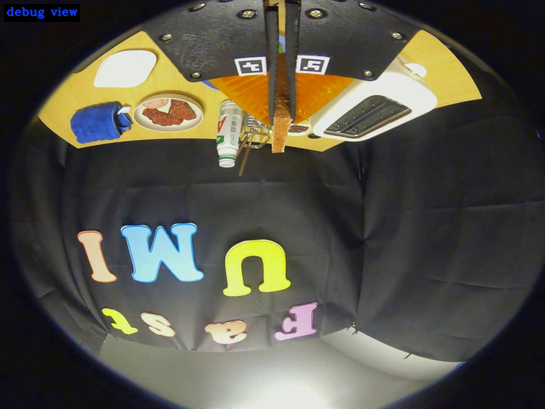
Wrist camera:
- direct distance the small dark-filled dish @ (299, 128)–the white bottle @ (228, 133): 0.265 metres
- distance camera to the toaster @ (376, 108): 0.191 metres
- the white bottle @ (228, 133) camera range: 0.387 metres
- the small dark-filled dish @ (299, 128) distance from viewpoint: 0.546 metres
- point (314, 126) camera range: 0.277 metres
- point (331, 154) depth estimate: 0.869 metres
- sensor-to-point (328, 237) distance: 0.838 metres
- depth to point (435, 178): 0.522 metres
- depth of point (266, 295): 0.790 metres
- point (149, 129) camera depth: 0.468 metres
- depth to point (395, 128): 0.670 metres
